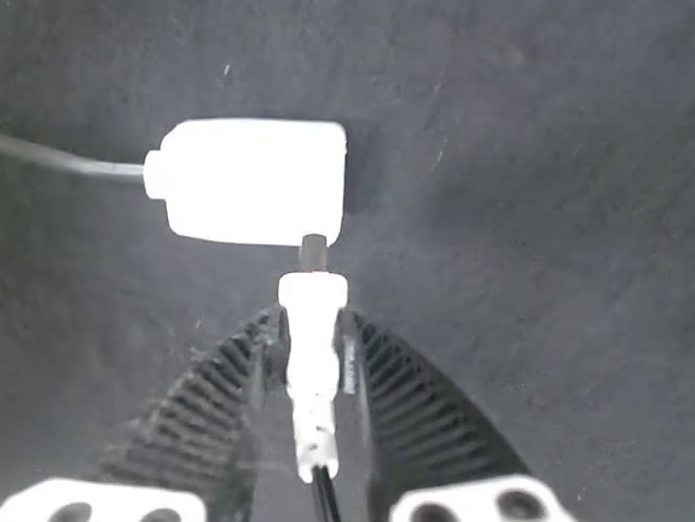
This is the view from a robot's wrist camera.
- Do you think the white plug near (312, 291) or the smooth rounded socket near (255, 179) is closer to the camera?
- the white plug
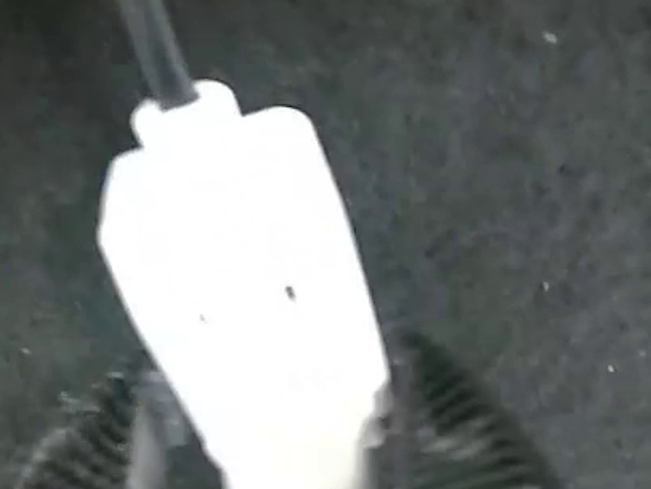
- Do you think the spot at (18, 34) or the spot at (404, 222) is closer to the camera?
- the spot at (18, 34)
